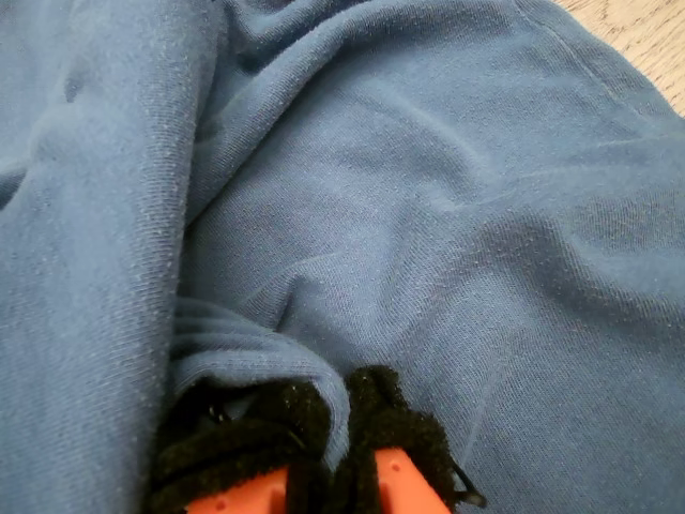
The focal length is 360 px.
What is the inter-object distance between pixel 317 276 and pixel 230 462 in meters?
0.054

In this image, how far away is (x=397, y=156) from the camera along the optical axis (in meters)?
0.116

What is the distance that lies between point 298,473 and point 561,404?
0.072 m

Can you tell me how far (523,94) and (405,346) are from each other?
8.6cm

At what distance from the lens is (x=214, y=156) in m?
0.116

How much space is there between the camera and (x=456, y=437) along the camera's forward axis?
0.097m

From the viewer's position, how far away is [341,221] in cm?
11.5

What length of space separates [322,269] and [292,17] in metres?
0.086

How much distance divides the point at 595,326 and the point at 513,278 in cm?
2.4

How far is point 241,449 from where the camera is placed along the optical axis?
3.11 inches

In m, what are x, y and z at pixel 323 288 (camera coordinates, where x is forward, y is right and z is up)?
(0.109, 0.003, -0.010)

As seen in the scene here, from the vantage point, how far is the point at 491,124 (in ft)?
0.373

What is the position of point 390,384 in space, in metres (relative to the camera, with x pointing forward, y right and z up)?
(0.092, 0.020, -0.033)

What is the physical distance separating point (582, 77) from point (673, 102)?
0.026 m

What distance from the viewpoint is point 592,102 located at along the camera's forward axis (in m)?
0.108

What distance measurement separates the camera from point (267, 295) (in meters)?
0.112

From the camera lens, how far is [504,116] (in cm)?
11.3

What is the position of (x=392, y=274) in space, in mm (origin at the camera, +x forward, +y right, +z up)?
(108, 24, -6)
